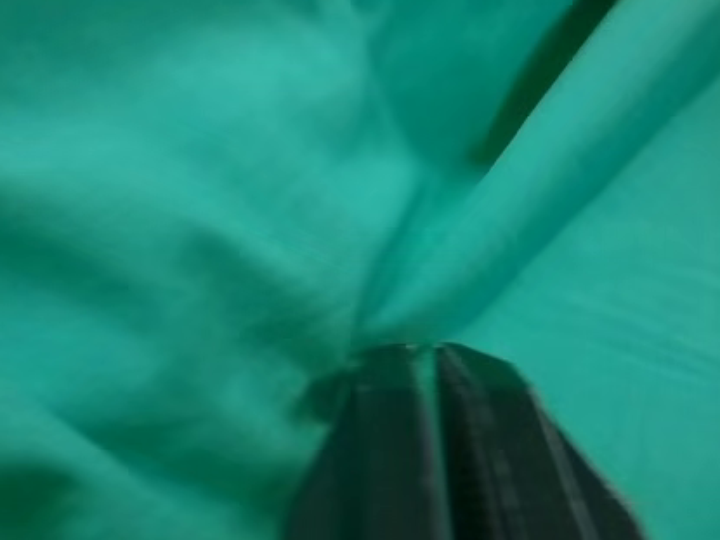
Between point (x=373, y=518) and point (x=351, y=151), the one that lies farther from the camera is point (x=351, y=151).
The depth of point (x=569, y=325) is 0.105 metres.
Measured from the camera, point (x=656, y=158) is 0.114 metres away.
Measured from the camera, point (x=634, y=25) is 0.104 metres away.
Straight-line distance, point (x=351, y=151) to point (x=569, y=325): 0.042 metres.
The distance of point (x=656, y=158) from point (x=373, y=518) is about 0.081 metres.
